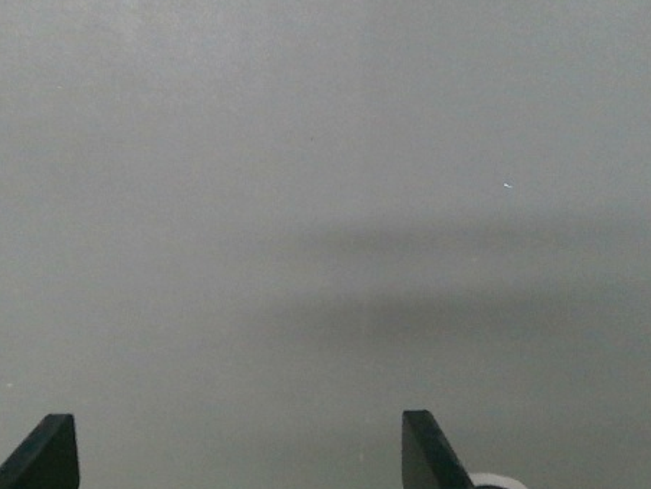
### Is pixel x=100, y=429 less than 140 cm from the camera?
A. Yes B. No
A

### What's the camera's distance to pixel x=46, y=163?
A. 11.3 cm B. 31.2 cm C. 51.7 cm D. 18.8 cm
C

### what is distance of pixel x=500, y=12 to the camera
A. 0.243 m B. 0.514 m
B

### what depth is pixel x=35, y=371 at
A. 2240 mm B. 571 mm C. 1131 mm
B

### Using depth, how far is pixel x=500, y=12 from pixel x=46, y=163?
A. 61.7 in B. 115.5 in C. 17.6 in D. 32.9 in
C

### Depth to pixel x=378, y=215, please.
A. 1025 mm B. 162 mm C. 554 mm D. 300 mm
C

